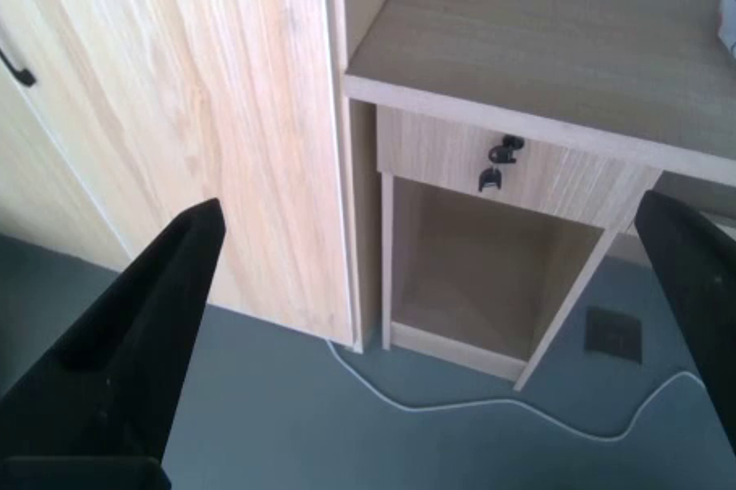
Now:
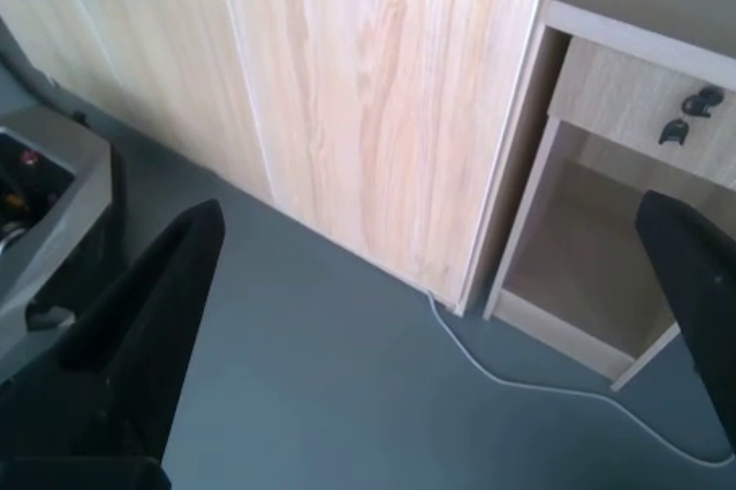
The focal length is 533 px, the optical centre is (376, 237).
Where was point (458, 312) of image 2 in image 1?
[357, 350]
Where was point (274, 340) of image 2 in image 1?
[174, 424]
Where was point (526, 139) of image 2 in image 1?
[369, 192]
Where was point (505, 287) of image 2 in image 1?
[394, 320]
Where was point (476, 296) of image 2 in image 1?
[370, 333]
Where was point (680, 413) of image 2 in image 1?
[578, 397]
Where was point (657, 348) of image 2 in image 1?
[542, 349]
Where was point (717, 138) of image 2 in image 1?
[530, 176]
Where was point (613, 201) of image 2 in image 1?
[482, 209]
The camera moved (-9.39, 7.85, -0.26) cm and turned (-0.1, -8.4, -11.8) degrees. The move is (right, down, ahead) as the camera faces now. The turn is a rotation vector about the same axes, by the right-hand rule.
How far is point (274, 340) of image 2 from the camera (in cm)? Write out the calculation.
In image 1: (174, 424)
Lens distortion: small
Corrected for the turn = (174, 424) rotated by (0.1, 8.4, 11.8) degrees = (227, 379)
Shift in x = 227 − 274 = -47 px
Pixels from centre = 227 − 376 = -149 px
Depth = (focal length × move right − pixels from centre × move ahead) / shift = (533 × (-9.39) − (-149) × (-0.26)) / (-47) = (-5004.87 − 38.74) / (-47) = -5043.61 / (-47) = 107.3 cm
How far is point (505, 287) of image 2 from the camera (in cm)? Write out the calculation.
In image 1: (394, 320)
Lens distortion: small
Corrected for the turn = (394, 320) rotated by (0.1, 8.4, 11.8) degrees = (455, 330)
Shift in x = 455 − 505 = -50 px
Pixels from centre = 455 − 376 = 79 px
Depth = (focal length × move right − pixels from centre × move ahead) / shift = (533 × (-9.39) − 79 × (-0.26)) / (-50) = (-5004.87 − (-20.54)) / (-50) = -4984.33 / (-50) = 99.7 cm
